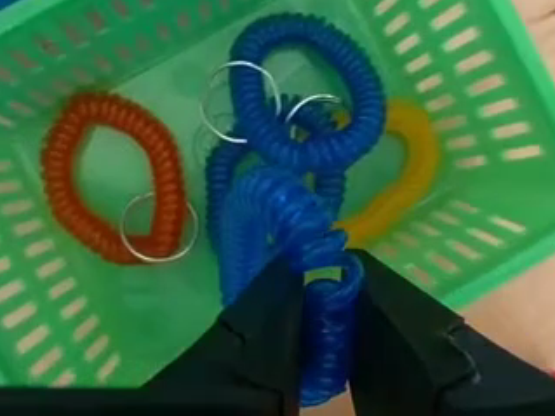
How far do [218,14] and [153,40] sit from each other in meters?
0.022

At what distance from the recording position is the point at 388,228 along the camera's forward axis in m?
0.189

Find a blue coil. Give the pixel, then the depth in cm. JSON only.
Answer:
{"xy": [303, 235], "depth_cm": 10.1}

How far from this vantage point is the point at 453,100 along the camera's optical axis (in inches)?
6.65

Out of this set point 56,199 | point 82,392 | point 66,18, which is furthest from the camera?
point 56,199

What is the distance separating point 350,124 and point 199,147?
0.051m

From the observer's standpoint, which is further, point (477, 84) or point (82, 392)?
point (477, 84)

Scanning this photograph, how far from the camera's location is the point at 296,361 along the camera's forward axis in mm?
74

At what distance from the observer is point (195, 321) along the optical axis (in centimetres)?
18.9

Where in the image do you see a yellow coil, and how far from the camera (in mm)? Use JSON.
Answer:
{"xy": [409, 174], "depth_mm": 185}

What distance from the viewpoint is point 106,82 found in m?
0.178

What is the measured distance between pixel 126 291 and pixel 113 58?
0.075 m

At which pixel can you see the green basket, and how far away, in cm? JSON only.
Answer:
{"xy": [496, 120], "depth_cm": 15.6}

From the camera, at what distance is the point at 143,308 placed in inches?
7.38

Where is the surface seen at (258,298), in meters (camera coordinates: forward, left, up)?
(0.082, 0.003, -0.013)

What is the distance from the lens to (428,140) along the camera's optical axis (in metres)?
0.183

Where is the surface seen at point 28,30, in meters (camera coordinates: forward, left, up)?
(0.129, 0.059, 0.042)

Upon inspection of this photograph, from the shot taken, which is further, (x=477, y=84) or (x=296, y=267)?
(x=477, y=84)

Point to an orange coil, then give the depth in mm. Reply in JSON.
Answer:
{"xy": [108, 173], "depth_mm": 182}

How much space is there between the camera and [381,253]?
18.1 cm

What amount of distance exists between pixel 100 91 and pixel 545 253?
137 millimetres
